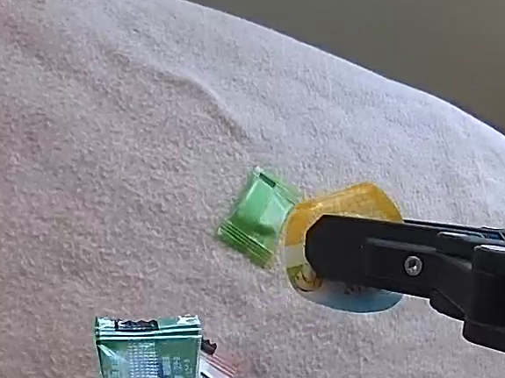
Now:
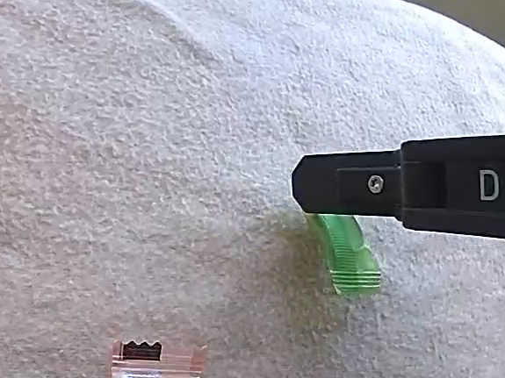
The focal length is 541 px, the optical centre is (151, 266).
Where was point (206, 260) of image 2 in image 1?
[228, 302]
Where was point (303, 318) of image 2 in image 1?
[300, 355]
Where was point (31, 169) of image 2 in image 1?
[97, 215]
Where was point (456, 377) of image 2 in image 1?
out of view
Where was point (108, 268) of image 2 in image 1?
[152, 300]
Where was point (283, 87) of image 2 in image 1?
[300, 164]
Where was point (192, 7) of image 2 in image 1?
[231, 88]
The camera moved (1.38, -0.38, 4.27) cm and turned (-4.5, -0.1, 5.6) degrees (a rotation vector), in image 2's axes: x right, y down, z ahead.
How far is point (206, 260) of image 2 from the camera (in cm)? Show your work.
Match in image 1: (228, 302)
Lens distortion: small
Corrected for the turn = (228, 302) rotated by (4.5, 0.1, -5.6) degrees = (230, 252)
Disparity in x = 230 - 206 = 24 px
Pixels from centre = 230 - 151 = 79 px
Depth = (focal length * move right - pixels from centre * move ahead) / disparity = (541 * 1.38 - 79 * 4.27) / 24 = (746.58 - 337.33) / 24 = 409.25 / 24 = 17.1 cm
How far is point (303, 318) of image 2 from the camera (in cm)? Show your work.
Match in image 1: (300, 355)
Lens distortion: too large to triangulate
Estimated depth ≈ 17.0 cm
